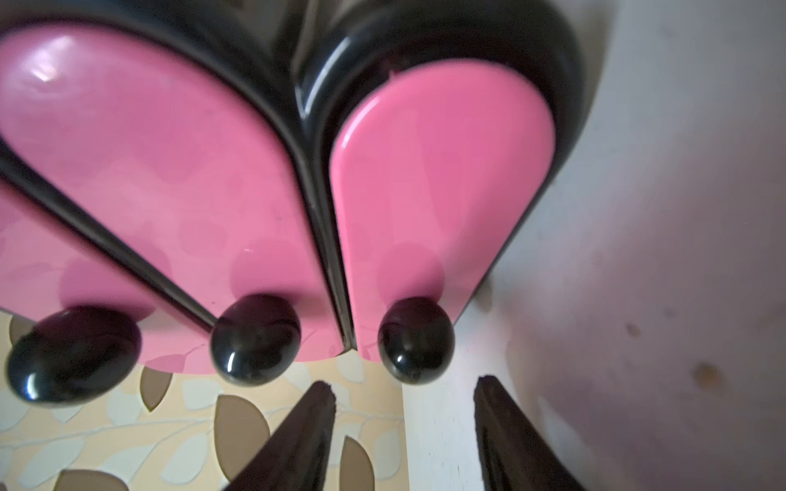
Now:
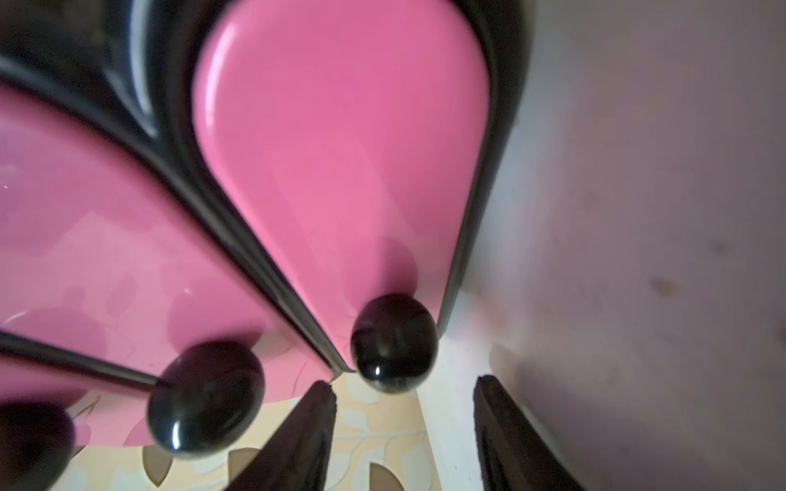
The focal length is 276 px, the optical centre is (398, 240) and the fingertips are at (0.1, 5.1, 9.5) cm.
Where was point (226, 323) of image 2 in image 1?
[283, 281]
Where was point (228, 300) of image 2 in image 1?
[292, 262]
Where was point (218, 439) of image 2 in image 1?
[257, 375]
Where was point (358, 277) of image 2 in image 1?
[395, 278]
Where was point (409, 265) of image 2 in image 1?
[439, 277]
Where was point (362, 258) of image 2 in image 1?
[404, 263]
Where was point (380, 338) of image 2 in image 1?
[406, 333]
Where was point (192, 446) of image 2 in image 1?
[239, 374]
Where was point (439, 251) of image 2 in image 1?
[468, 273]
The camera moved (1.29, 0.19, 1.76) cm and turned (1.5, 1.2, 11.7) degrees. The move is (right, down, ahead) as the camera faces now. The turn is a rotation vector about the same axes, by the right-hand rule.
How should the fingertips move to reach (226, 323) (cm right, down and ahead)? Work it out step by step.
Same point in image 1: (283, 281)
Lens distortion: small
Without the rotation = (283, 281) rotated by (-1.5, -1.2, -11.7) degrees = (287, 312)
Parallax in x = 287 - 226 = 61 px
Pixels from centre = 287 - 398 = -111 px
Depth = (focal length × move right - pixels from centre × move ahead) / parallax = (276 × 1.29 - (-111) × 1.76) / 61 = (356.04 - (-195.36)) / 61 = 551.4 / 61 = 9.0 cm
Right of the camera ≈ -5.7 cm
Down from the camera ≈ 2.5 cm
From the fingertips = (right, down, depth) - fingertips = (-5.7, 2.5, 9.0) - (0.1, 5.1, 9.5) = (-5.8, -2.6, -0.5) cm
Between the fingers? no
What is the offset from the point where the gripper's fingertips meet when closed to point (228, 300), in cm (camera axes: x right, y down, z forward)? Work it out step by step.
Same point in image 1: (292, 262)
Lens distortion: small
Without the rotation = (292, 262) rotated by (-1.5, -1.2, -11.7) degrees = (292, 291)
Parallax in x = 292 - 228 = 64 px
Pixels from centre = 292 - 398 = -106 px
Depth = (focal length × move right - pixels from centre × move ahead) / parallax = (276 × 1.29 - (-106) × 1.76) / 64 = (356.04 - (-186.56)) / 64 = 542.6 / 64 = 8.5 cm
Right of the camera ≈ -5.3 cm
Down from the camera ≈ 1.7 cm
From the fingertips = (right, down, depth) - fingertips = (-5.3, 1.7, 8.5) - (0.1, 5.1, 9.5) = (-5.4, -3.4, -1.0) cm
Between the fingers? no
